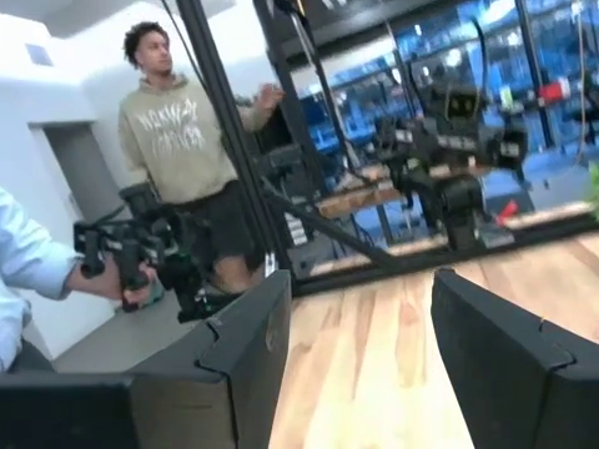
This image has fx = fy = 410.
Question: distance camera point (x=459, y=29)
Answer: 390.1 centimetres

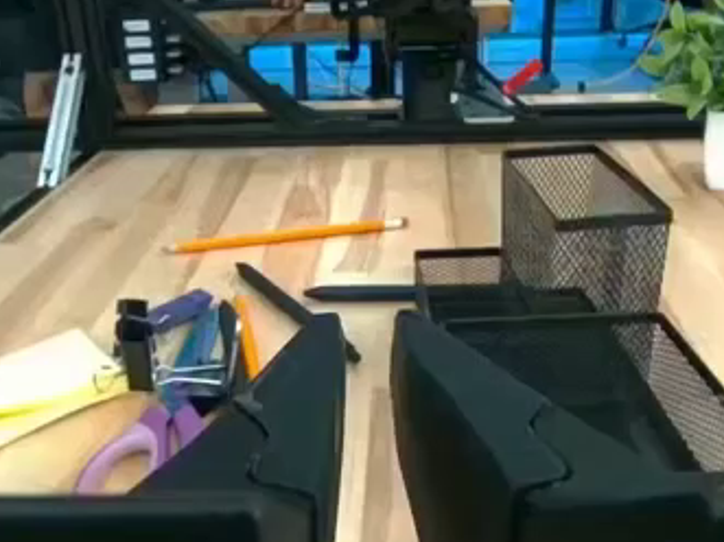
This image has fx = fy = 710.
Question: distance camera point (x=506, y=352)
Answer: 36.6 centimetres

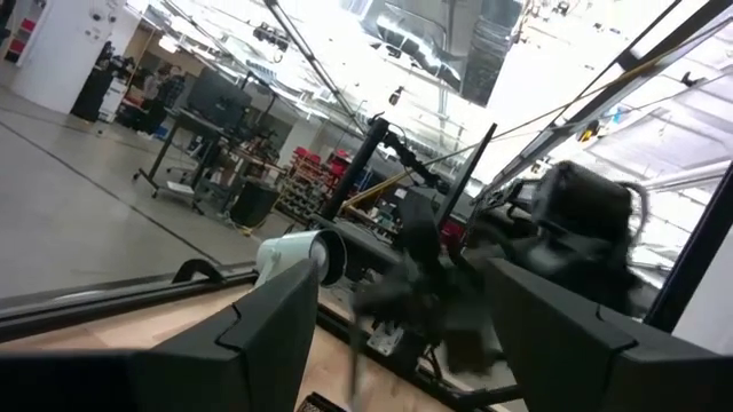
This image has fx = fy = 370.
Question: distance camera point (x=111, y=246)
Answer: 246.7 centimetres

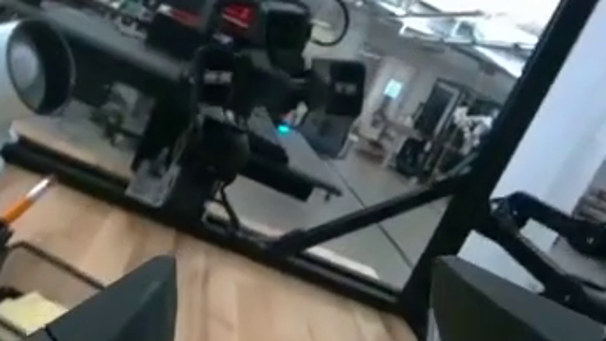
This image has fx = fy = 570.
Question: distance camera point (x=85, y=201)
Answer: 70.0 centimetres

